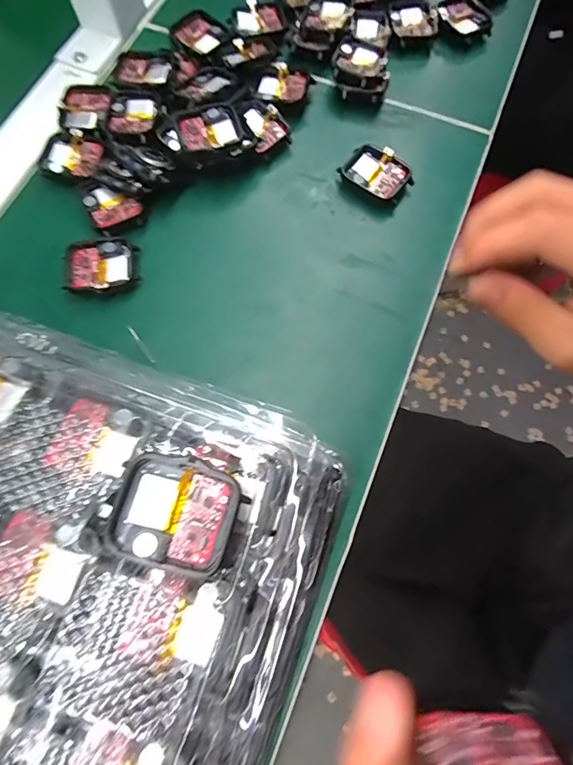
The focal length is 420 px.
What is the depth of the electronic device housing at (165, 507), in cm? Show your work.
Opposite edges: (117, 494), (233, 528)
Real span ≈ 4.5 cm
Span in the image = √((233 − 117)² + (528 − 494)²) = 121 px
Depth = focal length × real span / span in the image = 420 × 4.5 / 121 = 15.6 cm
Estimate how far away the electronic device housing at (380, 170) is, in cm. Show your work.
Opposite edges: (354, 151), (401, 196)
Real span ≈ 4.6 cm
Span in the image = √((401 − 354)² + (196 − 151)²) = 65 px
Depth = focal length × real span / span in the image = 420 × 4.6 / 65 = 29.7 cm
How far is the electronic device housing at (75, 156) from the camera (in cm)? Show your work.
Opposite edges: (43, 150), (99, 163)
Real span ≈ 4.1 cm
Span in the image = √((99 − 43)² + (163 − 150)²) = 57 px
Depth = focal length × real span / span in the image = 420 × 4.1 / 57 = 30.2 cm
